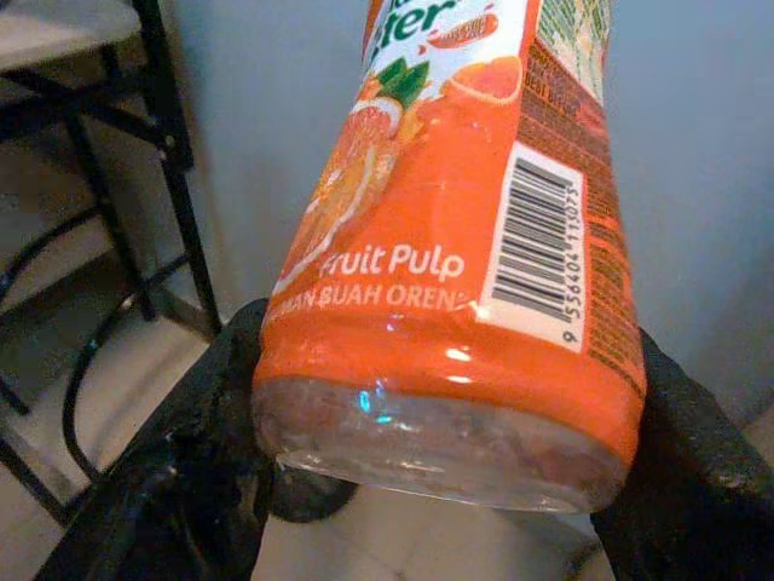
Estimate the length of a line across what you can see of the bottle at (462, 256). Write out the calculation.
Real span ≈ 5.0 cm
Opposite edges: (288, 256), (625, 256)
Span in the image = 625 - 288 = 337 px
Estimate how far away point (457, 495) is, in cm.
8.0
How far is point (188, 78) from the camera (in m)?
0.62
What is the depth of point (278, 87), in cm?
56.2
